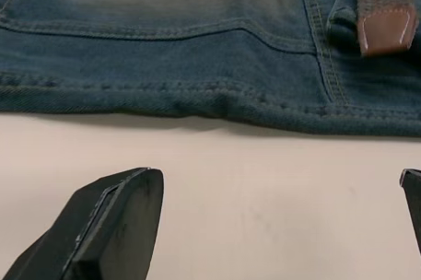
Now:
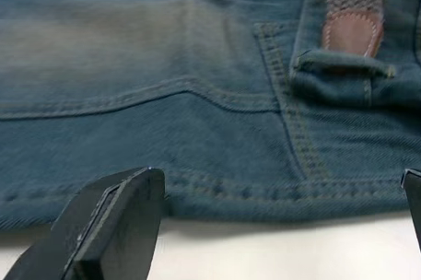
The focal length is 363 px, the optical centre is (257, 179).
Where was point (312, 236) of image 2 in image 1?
[332, 143]
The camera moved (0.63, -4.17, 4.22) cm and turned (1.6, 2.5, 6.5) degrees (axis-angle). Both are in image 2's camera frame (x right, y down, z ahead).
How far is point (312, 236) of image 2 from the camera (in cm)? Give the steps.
In image 1: (332, 143)
Lens distortion: small
Without the rotation = (332, 143) rotated by (-1.6, -2.5, -6.5) degrees = (312, 146)
Disparity in y = 146 - 236 = -90 px
Pixels from centre = 146 - 179 = -33 px
Depth = (focal length × move down - pixels from centre × move ahead) / disparity = (363 × (-4.17) - (-33) × 4.22) / (-90) = (-1513.71 - (-139.26)) / (-90) = -1374.45 / (-90) = 15.3 cm
